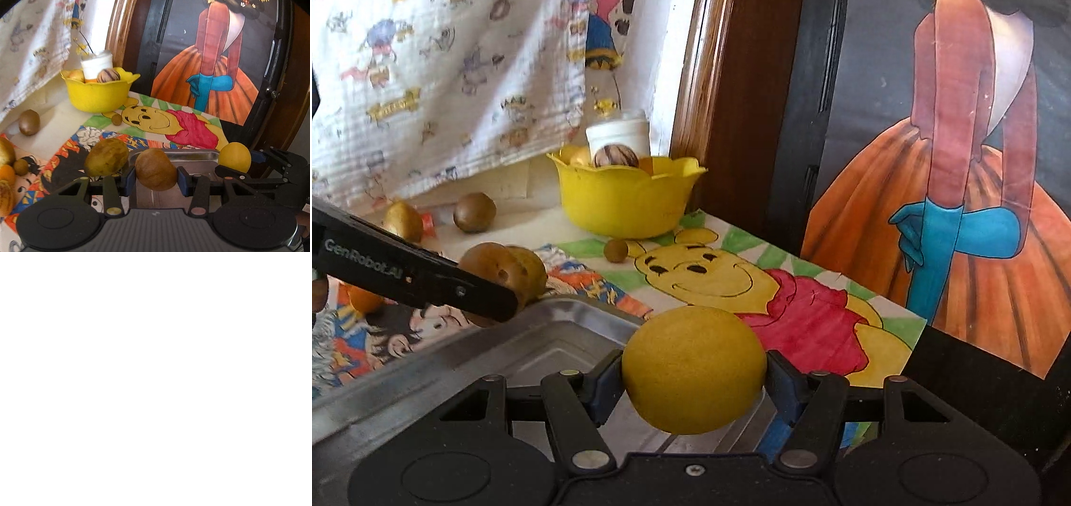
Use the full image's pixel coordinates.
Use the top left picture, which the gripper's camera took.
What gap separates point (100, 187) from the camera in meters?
0.09

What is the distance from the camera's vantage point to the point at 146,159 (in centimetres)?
13.1

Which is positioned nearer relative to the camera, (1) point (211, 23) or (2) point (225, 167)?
(2) point (225, 167)

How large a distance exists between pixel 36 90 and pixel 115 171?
28.3 centimetres

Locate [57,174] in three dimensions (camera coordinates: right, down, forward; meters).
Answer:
(-0.150, 0.061, 0.177)

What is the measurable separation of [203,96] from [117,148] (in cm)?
63.0

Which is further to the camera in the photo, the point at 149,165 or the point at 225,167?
the point at 225,167

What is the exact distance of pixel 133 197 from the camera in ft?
0.58

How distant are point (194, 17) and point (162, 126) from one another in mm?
566

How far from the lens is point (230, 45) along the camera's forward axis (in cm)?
54.3

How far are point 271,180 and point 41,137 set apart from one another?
397 mm

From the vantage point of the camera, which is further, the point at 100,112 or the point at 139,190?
the point at 100,112

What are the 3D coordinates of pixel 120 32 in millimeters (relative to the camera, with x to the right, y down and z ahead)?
(-118, -340, 380)

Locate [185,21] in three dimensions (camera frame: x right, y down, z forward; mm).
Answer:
(138, -525, 507)

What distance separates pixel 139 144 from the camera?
0.922ft

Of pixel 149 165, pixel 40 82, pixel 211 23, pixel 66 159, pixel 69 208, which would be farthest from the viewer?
pixel 211 23

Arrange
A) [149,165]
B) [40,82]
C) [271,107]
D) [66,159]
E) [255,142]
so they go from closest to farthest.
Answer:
[149,165]
[66,159]
[40,82]
[271,107]
[255,142]

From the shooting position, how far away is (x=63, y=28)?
22.2 cm

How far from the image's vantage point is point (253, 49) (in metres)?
0.53

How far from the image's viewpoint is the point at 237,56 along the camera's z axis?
565 mm

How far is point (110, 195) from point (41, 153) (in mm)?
220

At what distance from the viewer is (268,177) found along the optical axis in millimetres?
583

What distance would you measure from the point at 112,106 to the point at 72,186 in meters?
0.29
